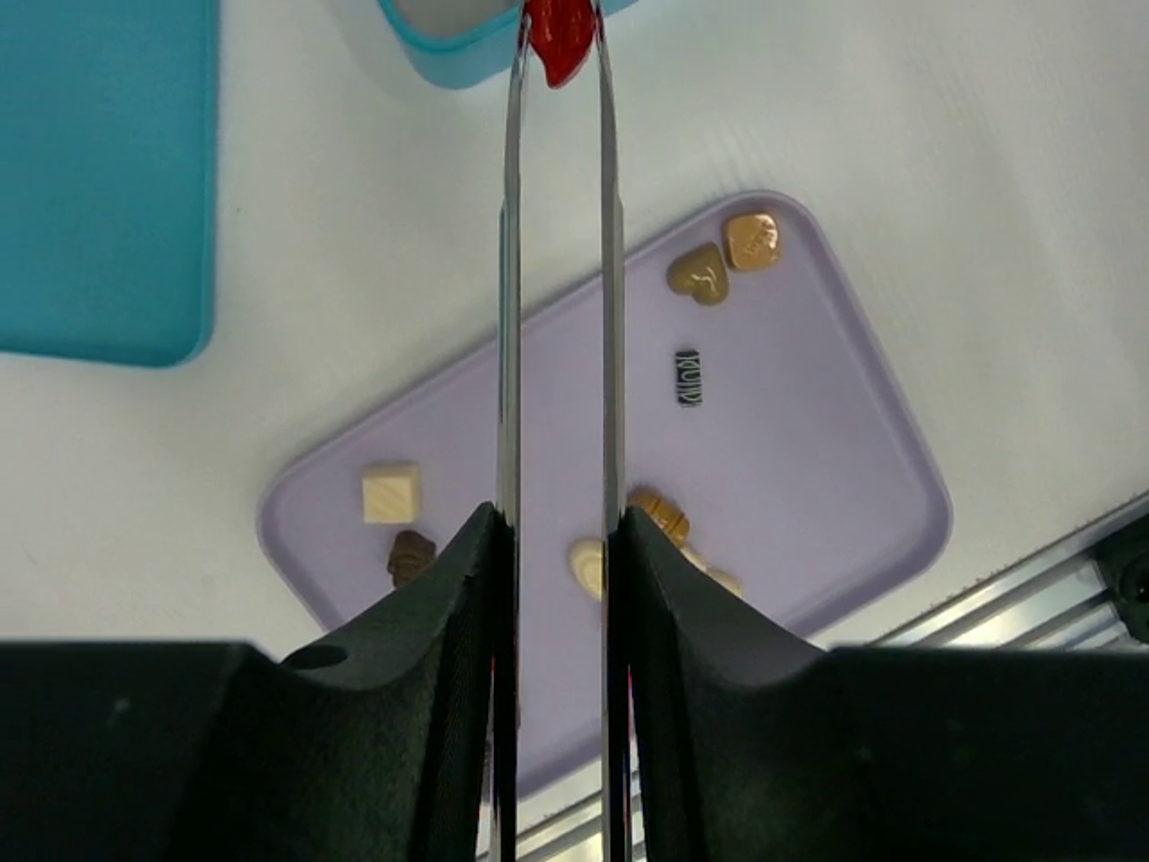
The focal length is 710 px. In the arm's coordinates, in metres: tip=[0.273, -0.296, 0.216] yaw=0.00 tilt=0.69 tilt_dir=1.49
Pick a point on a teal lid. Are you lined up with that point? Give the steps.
Teal lid: pixel (110, 79)
Spot straight below the gripper: (537, 395)
Error right in the picture: about -0.182 m
Error up in the picture: about 0.139 m
Picture right, in the arm's axes = (cos(yaw), sin(yaw)) = (cos(0.00), sin(0.00)) = (1.000, 0.000)
Picture up, in the arm's axes = (-sin(yaw), cos(yaw)) = (0.000, 1.000)
Move = error right * picture right + error up * picture up = -0.182 * (1.000, 0.000) + 0.139 * (0.000, 1.000) = (-0.182, 0.139) m
Goal = tip + move = (0.273, -0.296) + (-0.182, 0.139) = (0.091, -0.157) m
Length of the move = sqrt((-0.182)^2 + 0.139^2) = 0.229 m
Lined up (within 0.02 m)? 0.229 >= 0.02, so no
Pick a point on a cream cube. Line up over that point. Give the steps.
Cream cube: pixel (392, 489)
Spot straight below the gripper: (537, 395)
Error right in the picture: about -0.069 m
Error up in the picture: about -0.042 m
Picture right, in the arm's axes = (cos(yaw), sin(yaw)) = (cos(0.00), sin(0.00)) = (1.000, 0.000)
Picture up, in the arm's axes = (-sin(yaw), cos(yaw)) = (0.000, 1.000)
Move = error right * picture right + error up * picture up = -0.069 * (1.000, 0.000) + (-0.042) * (0.000, 1.000) = (-0.069, -0.042) m
Goal = tip + move = (0.273, -0.296) + (-0.069, -0.042) = (0.204, -0.338) m
Length of the move = sqrt((-0.069)^2 + (-0.042)^2) = 0.081 m
Lined up before the move (within 0.02 m)? 0.081 >= 0.02, so no
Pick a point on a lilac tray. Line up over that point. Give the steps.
Lilac tray: pixel (799, 471)
Spot straight below the gripper: (537, 395)
Error right in the picture: about 0.134 m
Error up in the picture: about -0.041 m
Picture right, in the arm's axes = (cos(yaw), sin(yaw)) = (cos(0.00), sin(0.00)) = (1.000, 0.000)
Picture up, in the arm's axes = (-sin(yaw), cos(yaw)) = (0.000, 1.000)
Move = error right * picture right + error up * picture up = 0.134 * (1.000, 0.000) + (-0.041) * (0.000, 1.000) = (0.134, -0.041) m
Goal = tip + move = (0.273, -0.296) + (0.134, -0.041) = (0.407, -0.337) m
Length of the move = sqrt(0.134^2 + (-0.041)^2) = 0.140 m
Lined up before the move (within 0.02 m)? 0.140 >= 0.02, so no
